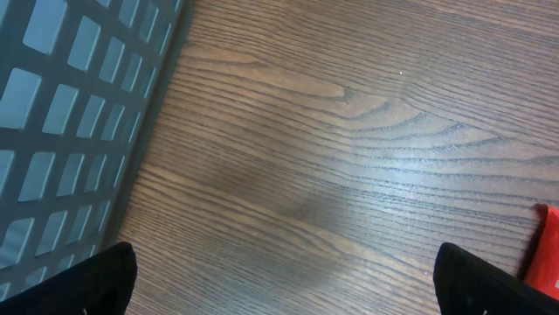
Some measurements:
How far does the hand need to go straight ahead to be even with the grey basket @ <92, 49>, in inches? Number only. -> 3.6
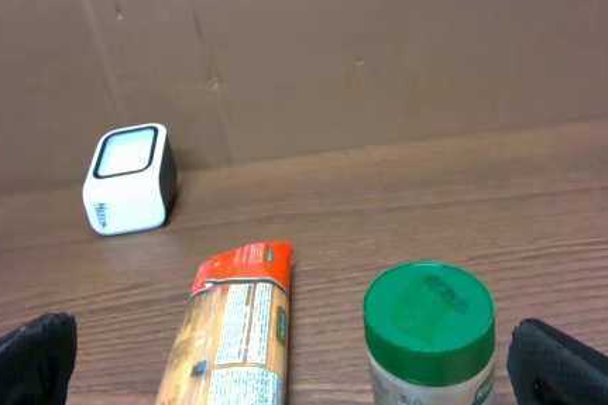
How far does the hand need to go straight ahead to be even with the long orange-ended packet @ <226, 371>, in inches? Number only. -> 5.2
